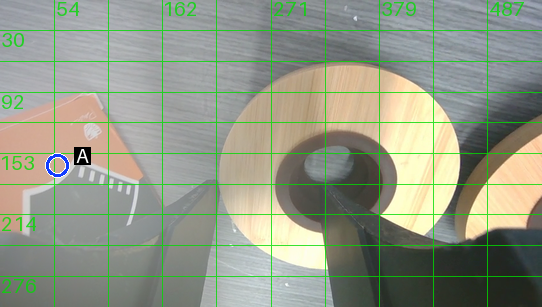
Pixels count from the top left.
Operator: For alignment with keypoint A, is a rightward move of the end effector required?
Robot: No
